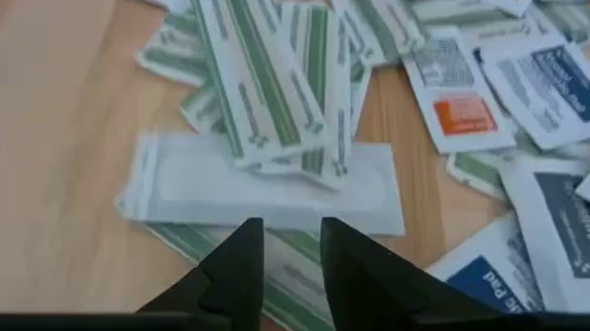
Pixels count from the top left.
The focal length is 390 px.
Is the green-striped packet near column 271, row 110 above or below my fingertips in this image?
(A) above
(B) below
A
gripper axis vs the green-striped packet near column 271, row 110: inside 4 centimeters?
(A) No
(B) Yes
B
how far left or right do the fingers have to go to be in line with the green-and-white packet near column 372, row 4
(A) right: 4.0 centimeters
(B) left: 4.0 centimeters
A
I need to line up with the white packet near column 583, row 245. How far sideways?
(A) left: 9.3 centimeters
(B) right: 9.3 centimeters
B
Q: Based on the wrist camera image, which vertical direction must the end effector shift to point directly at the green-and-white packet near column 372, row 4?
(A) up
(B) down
A
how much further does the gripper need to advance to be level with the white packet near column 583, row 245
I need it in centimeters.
1.0 centimeters
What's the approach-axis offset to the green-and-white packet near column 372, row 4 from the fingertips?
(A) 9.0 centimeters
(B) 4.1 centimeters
A
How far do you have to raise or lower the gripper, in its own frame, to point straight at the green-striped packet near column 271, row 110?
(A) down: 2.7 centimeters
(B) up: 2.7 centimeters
B
